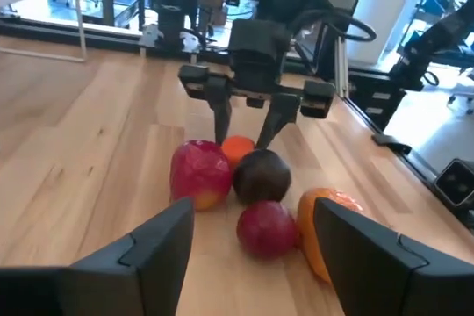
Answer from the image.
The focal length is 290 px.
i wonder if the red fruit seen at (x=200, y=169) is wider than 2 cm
Yes
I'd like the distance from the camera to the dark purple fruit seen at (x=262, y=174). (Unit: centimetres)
About 26.0 cm
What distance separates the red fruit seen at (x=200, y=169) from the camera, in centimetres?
About 24.7 cm
